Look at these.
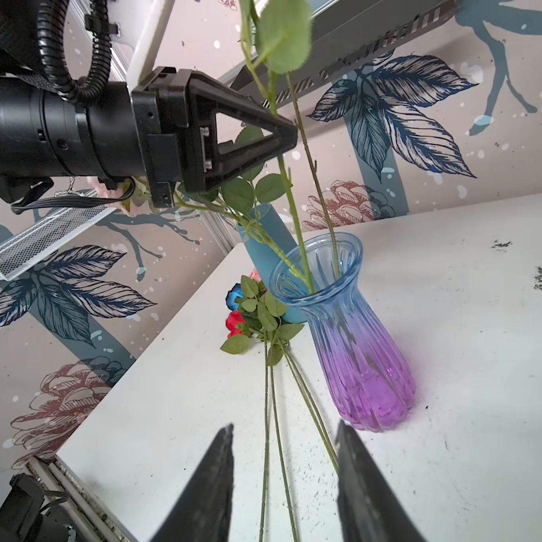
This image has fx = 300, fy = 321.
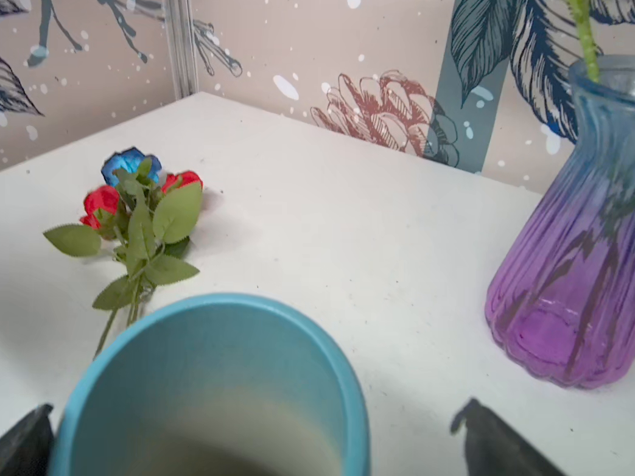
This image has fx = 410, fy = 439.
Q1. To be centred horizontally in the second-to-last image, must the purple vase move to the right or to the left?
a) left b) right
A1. a) left

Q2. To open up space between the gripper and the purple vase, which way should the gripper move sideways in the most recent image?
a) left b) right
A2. a) left

